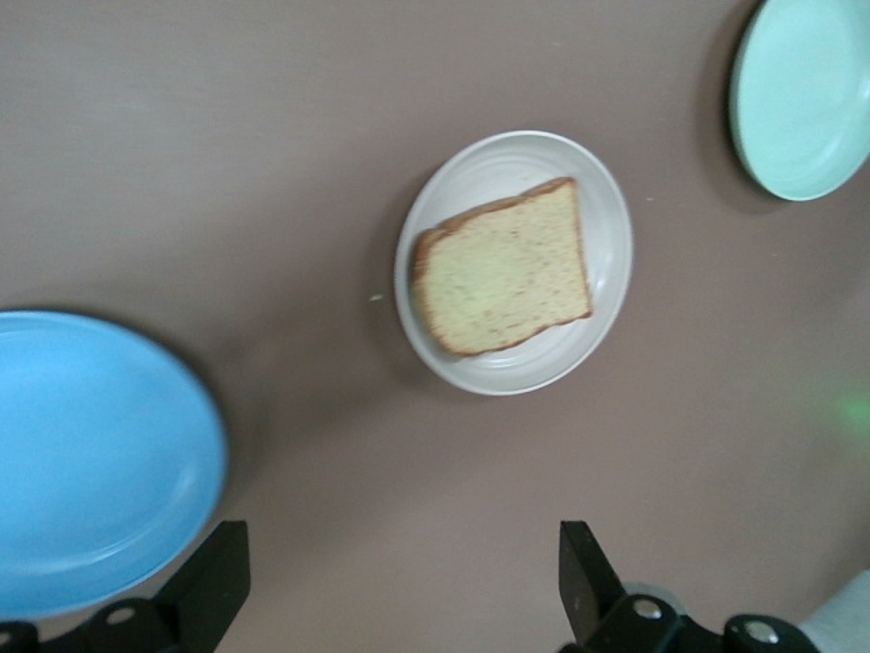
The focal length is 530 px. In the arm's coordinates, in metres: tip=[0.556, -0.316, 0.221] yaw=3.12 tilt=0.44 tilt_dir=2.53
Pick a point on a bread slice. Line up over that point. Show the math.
Bread slice: pixel (499, 271)
Going straight down, the gripper lands at: (301, 323)
Gap right in the picture ≈ 0.149 m
Gap up in the picture ≈ 0.025 m
Picture right, in the arm's axes = (cos(yaw), sin(yaw)) = (cos(3.12), sin(3.12)) = (-1.000, 0.022)
Picture up, in the arm's axes = (-sin(yaw), cos(yaw)) = (-0.022, -1.000)
Move = gap right · picture right + gap up · picture up = 0.149 · (-1.000, 0.022) + 0.025 · (-0.022, -1.000) = (-0.150, -0.022) m
Target = tip + move = (0.556, -0.316) + (-0.150, -0.022) = (0.406, -0.338) m
Length of the move = √((-0.150)² + (-0.022)²) = 0.152 m
Lined up before the move (within 0.02 m)? 0.152 ≥ 0.02, so no
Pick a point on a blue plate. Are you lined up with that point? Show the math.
Blue plate: pixel (113, 449)
Going straight down, the gripper lands at: (301, 323)
Gap right in the picture ≈ -0.128 m
Gap up in the picture ≈ -0.066 m
Picture right, in the arm's axes = (cos(yaw), sin(yaw)) = (cos(3.12), sin(3.12)) = (-1.000, 0.022)
Picture up, in the arm's axes = (-sin(yaw), cos(yaw)) = (-0.022, -1.000)
Move = gap right · picture right + gap up · picture up = -0.128 · (-1.000, 0.022) + (-0.066) · (-0.022, -1.000) = (0.129, 0.063) m
Target = tip + move = (0.556, -0.316) + (0.129, 0.063) = (0.685, -0.253) m
Length of the move = √(0.129² + 0.063²) = 0.144 m
Lined up (within 0.02 m)? 0.144 ≥ 0.02, so no
